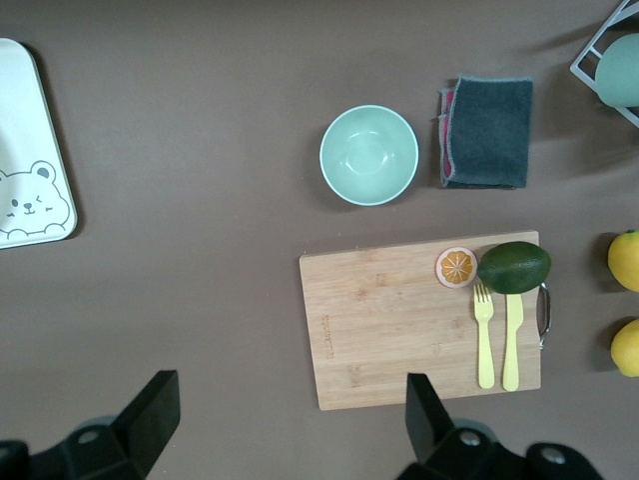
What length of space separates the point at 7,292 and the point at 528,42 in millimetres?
815

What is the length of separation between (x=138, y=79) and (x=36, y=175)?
0.653 feet

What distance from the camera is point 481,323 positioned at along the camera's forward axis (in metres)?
0.54

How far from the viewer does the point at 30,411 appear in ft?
2.00

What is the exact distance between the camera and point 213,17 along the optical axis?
499mm

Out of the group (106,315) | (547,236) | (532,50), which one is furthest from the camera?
(106,315)

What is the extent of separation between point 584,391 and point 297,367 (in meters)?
0.44

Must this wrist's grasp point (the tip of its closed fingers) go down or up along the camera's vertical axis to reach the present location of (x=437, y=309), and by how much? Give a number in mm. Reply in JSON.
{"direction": "down", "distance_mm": 36}

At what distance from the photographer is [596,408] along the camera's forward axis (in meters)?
0.58

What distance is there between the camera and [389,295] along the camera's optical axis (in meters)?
0.55

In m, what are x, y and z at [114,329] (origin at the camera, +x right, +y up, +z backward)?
(-0.315, -0.133, -0.581)

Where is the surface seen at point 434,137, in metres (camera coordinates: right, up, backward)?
(0.152, 0.140, -0.518)

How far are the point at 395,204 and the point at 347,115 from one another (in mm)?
141

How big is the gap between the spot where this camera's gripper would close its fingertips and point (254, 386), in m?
0.47

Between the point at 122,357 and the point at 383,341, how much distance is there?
0.40m

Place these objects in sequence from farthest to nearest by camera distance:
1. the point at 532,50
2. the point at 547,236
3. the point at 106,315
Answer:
the point at 106,315 > the point at 547,236 > the point at 532,50

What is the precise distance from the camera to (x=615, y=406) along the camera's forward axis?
0.58 metres

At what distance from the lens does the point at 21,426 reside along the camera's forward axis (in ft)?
2.01

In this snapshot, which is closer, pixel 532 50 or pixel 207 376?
pixel 532 50

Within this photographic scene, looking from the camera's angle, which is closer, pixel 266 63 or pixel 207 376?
pixel 266 63

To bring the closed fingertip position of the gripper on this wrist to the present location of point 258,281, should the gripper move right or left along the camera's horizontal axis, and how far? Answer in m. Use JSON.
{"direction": "left", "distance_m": 0.082}

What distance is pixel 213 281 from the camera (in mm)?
563

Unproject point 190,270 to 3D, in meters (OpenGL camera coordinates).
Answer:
(-0.192, -0.042, -0.561)

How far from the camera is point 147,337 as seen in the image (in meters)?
0.58

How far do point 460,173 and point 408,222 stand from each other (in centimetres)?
9.7

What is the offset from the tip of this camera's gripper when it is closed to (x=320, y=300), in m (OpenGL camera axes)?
(0.009, -0.023, -0.385)

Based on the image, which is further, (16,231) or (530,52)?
(16,231)
